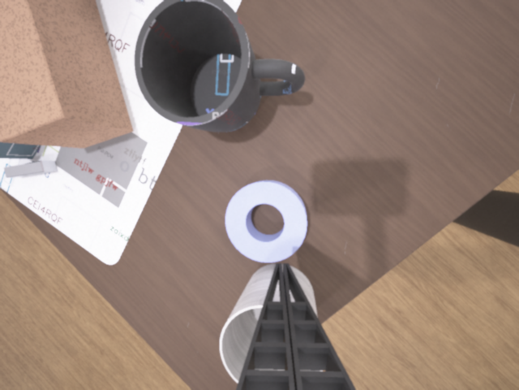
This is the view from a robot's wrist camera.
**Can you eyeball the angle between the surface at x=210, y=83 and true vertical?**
90°

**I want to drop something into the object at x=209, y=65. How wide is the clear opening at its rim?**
6 centimeters

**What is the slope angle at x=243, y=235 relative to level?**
1°

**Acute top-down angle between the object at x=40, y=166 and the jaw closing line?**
7°

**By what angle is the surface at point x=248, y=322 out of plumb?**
3°

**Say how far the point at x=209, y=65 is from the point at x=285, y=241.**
16 centimeters

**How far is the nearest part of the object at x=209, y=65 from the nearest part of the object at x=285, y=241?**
5 centimeters

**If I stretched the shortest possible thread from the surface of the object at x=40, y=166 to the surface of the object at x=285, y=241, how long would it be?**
20 centimeters

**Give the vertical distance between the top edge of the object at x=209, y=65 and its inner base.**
6 centimeters

